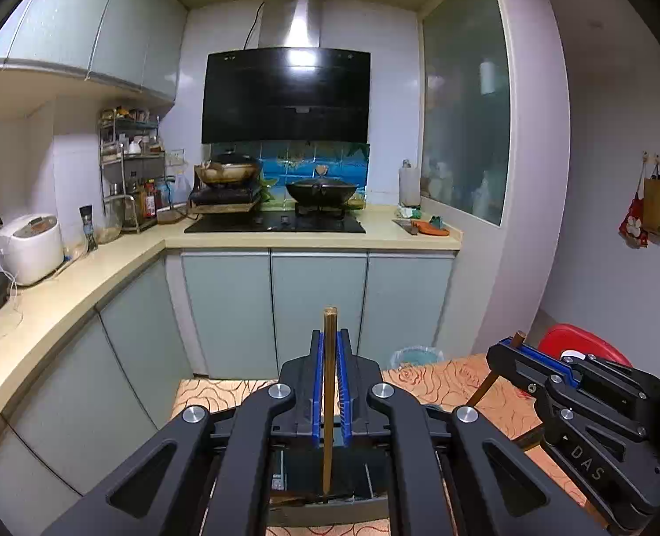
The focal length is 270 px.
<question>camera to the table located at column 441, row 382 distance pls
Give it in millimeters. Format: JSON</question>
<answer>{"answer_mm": 463}</answer>
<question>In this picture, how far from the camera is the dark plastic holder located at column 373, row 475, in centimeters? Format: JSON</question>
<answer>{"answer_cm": 20.7}</answer>
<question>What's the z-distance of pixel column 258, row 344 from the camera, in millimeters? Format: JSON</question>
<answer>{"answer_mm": 1132}</answer>
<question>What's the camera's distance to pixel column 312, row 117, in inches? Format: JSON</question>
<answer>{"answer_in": 46.6}</answer>
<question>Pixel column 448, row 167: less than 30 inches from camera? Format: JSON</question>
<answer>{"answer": false}</answer>
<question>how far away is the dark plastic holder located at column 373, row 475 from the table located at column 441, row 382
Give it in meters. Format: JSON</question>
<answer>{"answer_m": 0.310}</answer>
